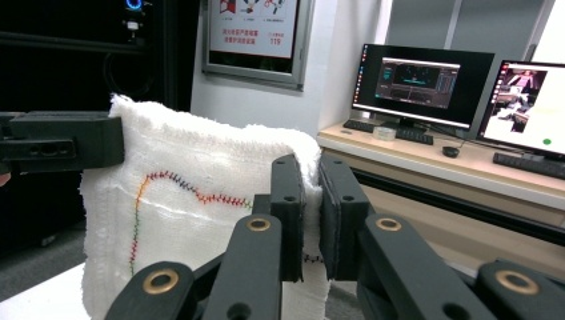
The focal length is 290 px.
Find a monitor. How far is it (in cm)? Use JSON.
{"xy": [419, 83], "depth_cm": 145.5}
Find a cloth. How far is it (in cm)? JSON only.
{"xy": [167, 202], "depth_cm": 12.9}
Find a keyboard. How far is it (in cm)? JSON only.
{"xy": [547, 168], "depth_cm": 110.9}
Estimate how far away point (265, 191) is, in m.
0.116
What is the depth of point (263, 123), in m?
1.489
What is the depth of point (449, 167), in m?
1.102
